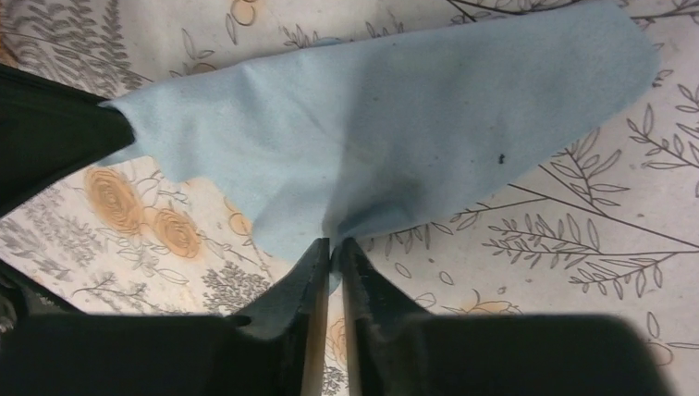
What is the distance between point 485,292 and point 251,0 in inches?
4.85

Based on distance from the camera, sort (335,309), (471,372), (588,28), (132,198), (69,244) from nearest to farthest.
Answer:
(471,372) → (588,28) → (335,309) → (132,198) → (69,244)

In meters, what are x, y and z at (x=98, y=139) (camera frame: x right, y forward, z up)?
(-0.084, 0.131, 0.020)

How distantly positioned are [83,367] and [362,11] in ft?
0.359

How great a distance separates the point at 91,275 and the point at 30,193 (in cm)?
14.1

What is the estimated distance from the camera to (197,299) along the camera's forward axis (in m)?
0.207

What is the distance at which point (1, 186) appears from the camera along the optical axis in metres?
0.115

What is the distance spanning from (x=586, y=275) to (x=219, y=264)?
0.148 m

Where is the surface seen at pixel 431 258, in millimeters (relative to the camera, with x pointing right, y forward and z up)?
(28, 141, -21)

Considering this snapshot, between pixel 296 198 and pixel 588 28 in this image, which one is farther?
pixel 296 198

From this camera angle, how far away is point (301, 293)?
9.5 centimetres

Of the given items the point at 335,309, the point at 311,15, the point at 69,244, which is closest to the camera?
the point at 311,15

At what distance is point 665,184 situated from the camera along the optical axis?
0.340ft

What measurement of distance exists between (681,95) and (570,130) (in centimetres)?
2.3

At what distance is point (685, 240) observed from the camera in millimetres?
107

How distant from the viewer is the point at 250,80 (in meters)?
0.128

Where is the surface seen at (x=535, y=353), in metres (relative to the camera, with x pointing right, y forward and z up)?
(0.015, 0.032, -0.012)

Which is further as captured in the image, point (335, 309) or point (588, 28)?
point (335, 309)

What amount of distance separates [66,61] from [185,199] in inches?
3.11

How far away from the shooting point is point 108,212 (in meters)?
0.205

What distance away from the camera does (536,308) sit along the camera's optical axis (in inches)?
5.23

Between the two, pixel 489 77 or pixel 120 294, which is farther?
pixel 120 294

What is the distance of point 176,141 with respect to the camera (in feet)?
0.460
